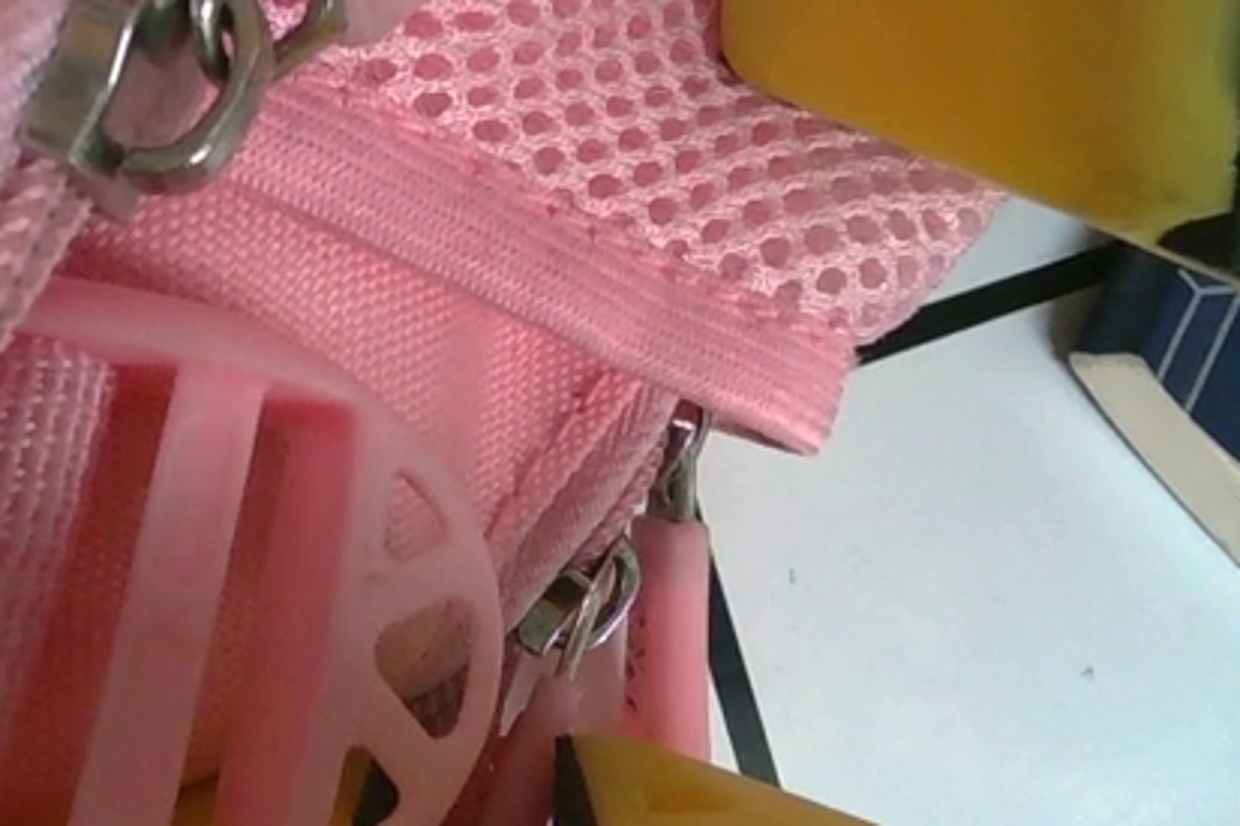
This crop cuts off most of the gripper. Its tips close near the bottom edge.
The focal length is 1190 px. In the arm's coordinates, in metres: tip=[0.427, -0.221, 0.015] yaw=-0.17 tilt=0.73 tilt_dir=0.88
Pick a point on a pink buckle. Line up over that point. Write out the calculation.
Pink buckle: pixel (151, 668)
Spot straight below the gripper: (474, 791)
Gap right in the picture ≈ -0.030 m
Gap up in the picture ≈ 0.013 m
Picture right, in the arm's axes = (cos(yaw), sin(yaw)) = (cos(-0.17), sin(-0.17)) = (0.986, -0.169)
Picture up, in the arm's axes = (-sin(yaw), cos(yaw)) = (0.169, 0.986)
Move = gap right × picture right + gap up × picture up = -0.030 × (0.986, -0.169) + 0.013 × (0.169, 0.986) = (-0.027, 0.018) m
Target = tip + move = (0.427, -0.221) + (-0.027, 0.018) = (0.400, -0.203) m
Length of the move = √((-0.027)² + 0.018²) = 0.032 m
Already lined up (within 0.02 m)? 0.032 ≥ 0.02, so no
